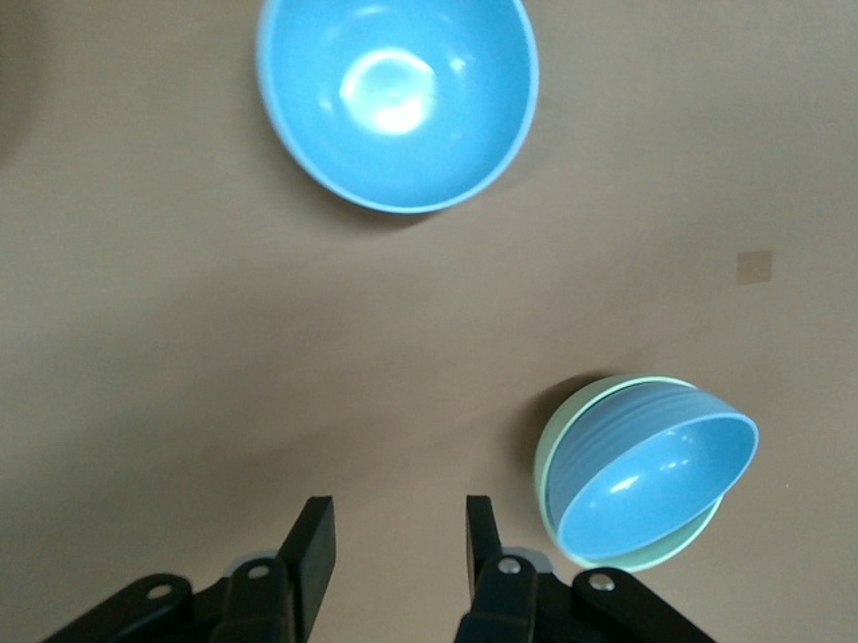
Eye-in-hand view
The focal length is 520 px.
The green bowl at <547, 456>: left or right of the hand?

right

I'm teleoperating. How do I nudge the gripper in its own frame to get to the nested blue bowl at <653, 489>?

160 millimetres right / 65 millimetres down / 183 millimetres forward

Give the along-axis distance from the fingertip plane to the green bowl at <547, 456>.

about 151 millimetres

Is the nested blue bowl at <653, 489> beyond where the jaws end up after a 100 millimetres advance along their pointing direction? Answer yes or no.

yes

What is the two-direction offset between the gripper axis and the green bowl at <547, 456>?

80 millimetres right / 30 millimetres down

